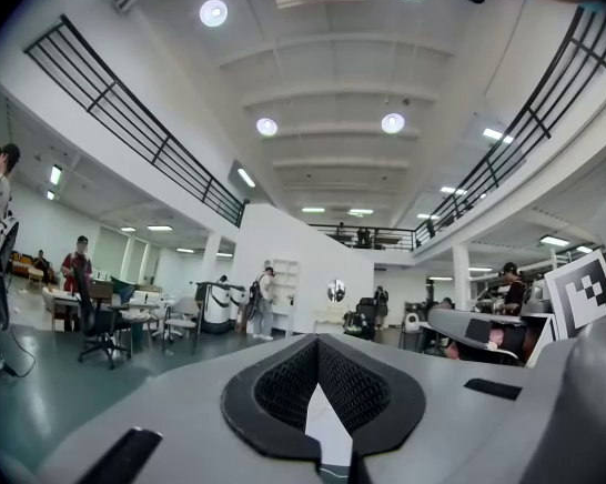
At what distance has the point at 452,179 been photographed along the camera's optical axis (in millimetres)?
4662

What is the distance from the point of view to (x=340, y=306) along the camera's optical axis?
3555mm

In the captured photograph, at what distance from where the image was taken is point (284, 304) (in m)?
3.77

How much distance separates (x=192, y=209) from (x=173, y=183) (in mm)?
656

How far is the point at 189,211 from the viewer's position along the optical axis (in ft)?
10.02

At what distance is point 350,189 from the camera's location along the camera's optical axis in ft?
22.95

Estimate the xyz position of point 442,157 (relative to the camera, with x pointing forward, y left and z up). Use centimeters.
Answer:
(335.4, -360.7, 230.2)

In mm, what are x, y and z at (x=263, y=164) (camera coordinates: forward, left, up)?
(5733, 1428, 2784)

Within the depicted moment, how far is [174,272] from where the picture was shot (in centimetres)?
631.1

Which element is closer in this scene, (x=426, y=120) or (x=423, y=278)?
(x=426, y=120)

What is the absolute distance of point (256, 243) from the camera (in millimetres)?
4377

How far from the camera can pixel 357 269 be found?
3.79 m

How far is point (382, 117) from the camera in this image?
3.92m

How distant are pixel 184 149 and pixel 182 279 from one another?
5834 millimetres

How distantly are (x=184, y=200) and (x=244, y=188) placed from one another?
4.25 metres

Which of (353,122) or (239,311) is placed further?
(353,122)

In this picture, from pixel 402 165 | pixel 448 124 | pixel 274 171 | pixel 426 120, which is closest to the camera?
pixel 448 124

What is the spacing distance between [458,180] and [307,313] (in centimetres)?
690.7

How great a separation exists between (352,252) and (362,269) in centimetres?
46.7

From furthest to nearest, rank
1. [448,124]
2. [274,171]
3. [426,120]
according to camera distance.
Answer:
[274,171] > [426,120] > [448,124]

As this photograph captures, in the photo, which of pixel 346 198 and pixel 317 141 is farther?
pixel 346 198

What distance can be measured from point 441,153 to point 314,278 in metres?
4.61

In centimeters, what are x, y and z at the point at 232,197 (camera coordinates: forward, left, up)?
(453.3, 199.7, 128.4)
